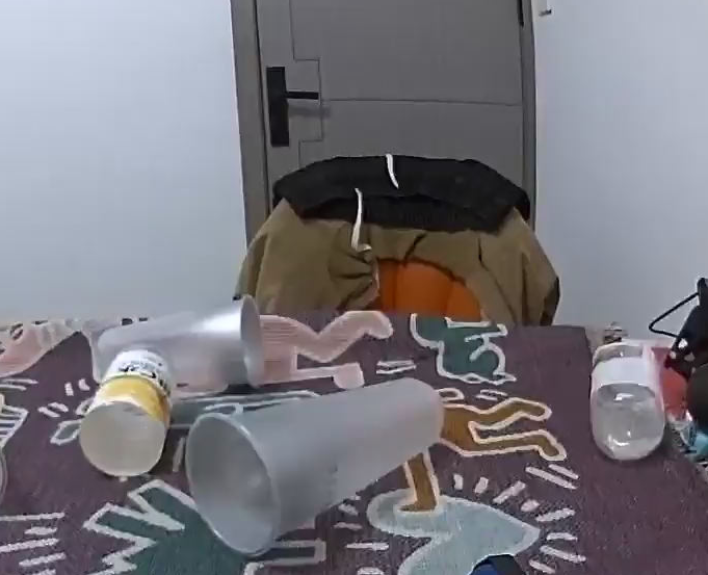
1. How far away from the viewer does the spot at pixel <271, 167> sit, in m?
1.86
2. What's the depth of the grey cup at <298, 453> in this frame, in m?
0.35
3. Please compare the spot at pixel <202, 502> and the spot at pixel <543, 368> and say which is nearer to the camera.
spot at pixel <202, 502>
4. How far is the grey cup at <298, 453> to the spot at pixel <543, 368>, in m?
0.35
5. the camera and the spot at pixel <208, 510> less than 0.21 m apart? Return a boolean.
false
